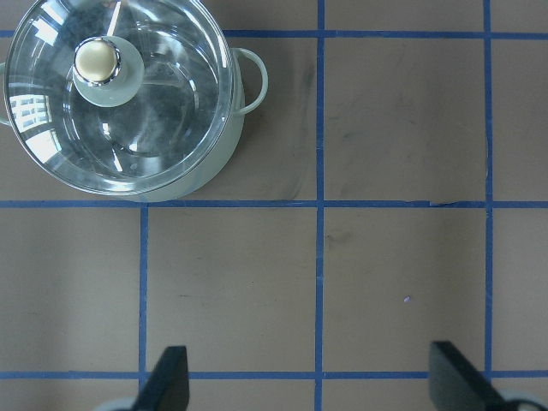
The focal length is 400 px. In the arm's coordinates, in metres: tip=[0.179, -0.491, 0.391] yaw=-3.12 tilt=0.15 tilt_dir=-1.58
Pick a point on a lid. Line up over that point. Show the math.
Lid: pixel (116, 117)
Going straight down, the gripper lands at: (285, 264)
Error right in the image ≈ -0.205 m
Error up in the image ≈ 0.188 m
Image right, in the arm's axes = (cos(yaw), sin(yaw)) = (cos(-3.12), sin(-3.12)) = (-1.000, -0.022)
Image up, in the arm's axes = (-sin(yaw), cos(yaw)) = (0.022, -1.000)
Move = error right × image right + error up × image up = -0.205 × (-1.000, -0.022) + 0.188 × (0.022, -1.000) = (0.209, -0.183) m
Goal = tip + move = (0.179, -0.491) + (0.209, -0.183) = (0.388, -0.674) m
Distance to move = √(0.209² + (-0.183)²) = 0.278 m
Lined up already (within 0.02 m)? 0.278 ≥ 0.02, so no
